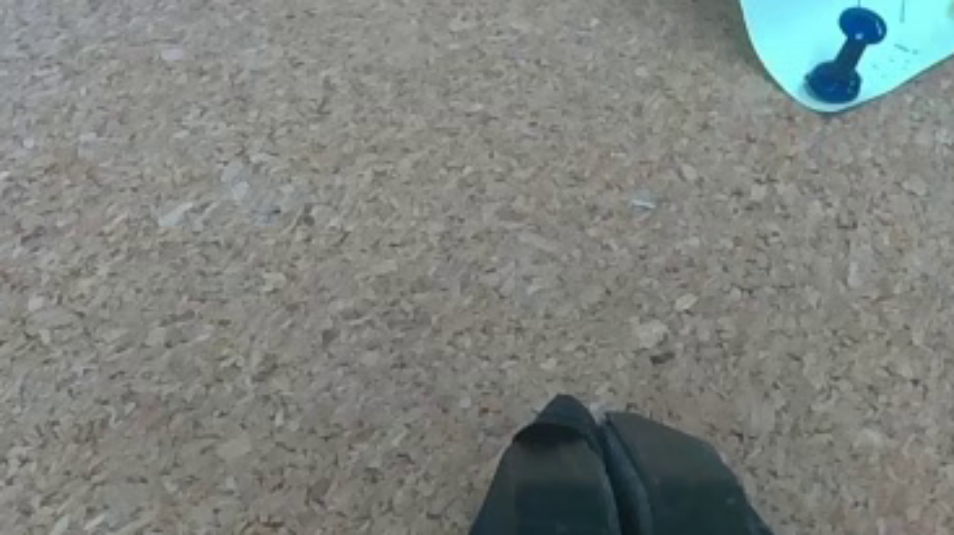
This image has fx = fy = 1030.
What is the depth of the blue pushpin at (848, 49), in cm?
14.0
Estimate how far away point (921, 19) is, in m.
0.167
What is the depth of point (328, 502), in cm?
10.5
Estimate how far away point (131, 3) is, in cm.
16.1
